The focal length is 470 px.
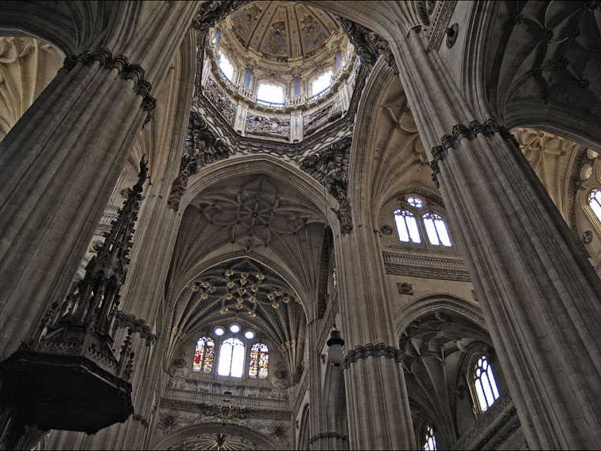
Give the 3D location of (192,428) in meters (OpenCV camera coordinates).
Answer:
(-5.25, 9.88, 22.70)

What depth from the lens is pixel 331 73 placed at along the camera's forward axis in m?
21.9

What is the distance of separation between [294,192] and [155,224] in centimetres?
775

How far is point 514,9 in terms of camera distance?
945cm

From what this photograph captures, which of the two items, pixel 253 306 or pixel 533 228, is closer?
pixel 533 228

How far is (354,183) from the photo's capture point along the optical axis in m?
17.4

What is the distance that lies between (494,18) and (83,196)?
837cm

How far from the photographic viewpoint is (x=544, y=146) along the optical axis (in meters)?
16.0

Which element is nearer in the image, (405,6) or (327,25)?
(405,6)

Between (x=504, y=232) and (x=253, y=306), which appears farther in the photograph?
(x=253, y=306)

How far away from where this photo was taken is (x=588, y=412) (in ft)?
16.6

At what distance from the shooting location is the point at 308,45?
2372 centimetres

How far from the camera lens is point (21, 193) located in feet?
18.0

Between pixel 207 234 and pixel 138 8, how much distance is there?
13.7 m

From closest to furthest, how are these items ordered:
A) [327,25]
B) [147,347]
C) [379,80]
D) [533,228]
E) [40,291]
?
[40,291]
[533,228]
[147,347]
[379,80]
[327,25]

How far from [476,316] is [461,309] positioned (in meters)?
0.51

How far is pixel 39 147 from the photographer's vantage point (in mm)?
6004

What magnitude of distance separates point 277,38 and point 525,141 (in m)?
13.7

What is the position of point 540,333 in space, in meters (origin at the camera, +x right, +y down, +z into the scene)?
(3.06, 1.38, 5.95)

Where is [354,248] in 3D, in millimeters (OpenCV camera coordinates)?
(1810, 766, 15477)

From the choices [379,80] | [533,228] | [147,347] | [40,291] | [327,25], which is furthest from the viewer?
[327,25]

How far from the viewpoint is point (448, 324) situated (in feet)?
52.0

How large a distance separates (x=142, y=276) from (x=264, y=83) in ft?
44.9
